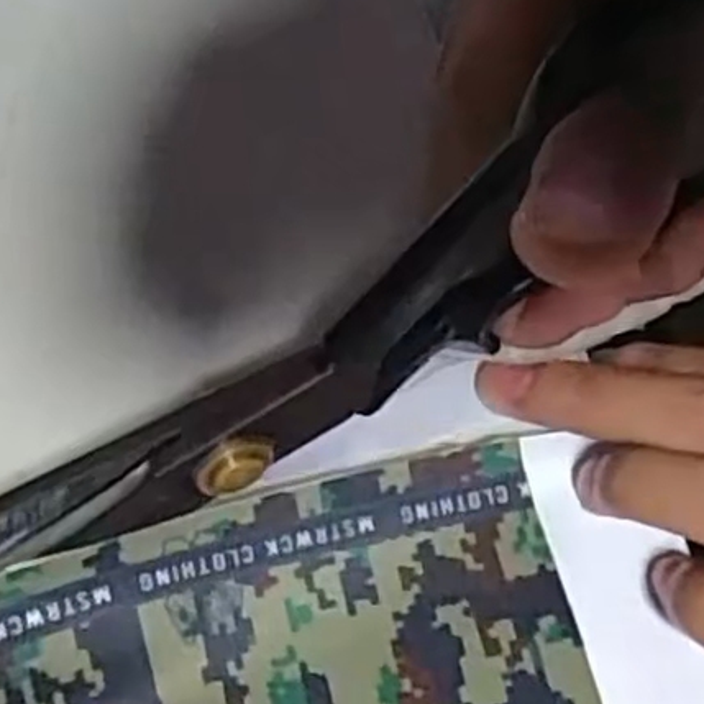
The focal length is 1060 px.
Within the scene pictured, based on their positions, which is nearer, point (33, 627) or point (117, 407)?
point (33, 627)

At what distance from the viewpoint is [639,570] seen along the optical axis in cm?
22.4

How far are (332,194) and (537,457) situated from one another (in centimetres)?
8.6

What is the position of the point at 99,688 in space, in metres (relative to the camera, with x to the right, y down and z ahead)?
(-0.050, 0.066, 0.209)

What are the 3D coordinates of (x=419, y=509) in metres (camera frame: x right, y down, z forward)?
(0.013, 0.033, 0.226)

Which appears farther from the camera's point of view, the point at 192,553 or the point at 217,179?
the point at 217,179

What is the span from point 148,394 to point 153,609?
0.052m

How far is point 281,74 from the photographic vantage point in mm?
292

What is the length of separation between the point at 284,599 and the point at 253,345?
0.203 ft

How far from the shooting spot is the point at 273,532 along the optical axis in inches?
8.57

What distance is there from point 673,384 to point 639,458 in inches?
0.64

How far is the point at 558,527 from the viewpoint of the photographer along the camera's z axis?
0.227 metres

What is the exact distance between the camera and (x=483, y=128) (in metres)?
0.186

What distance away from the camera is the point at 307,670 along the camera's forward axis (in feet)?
0.704

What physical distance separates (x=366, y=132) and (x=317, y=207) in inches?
1.12

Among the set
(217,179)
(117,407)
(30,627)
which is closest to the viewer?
(30,627)

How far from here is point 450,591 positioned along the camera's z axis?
222mm

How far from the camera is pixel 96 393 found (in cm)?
24.3

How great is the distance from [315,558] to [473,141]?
0.297 ft

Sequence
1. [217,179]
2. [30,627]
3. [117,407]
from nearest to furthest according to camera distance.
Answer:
[30,627]
[117,407]
[217,179]

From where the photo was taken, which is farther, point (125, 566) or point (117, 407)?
point (117, 407)

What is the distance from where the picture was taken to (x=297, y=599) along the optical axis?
0.717 ft

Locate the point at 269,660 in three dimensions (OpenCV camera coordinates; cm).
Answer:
(-1.7, 6.1, 21.5)
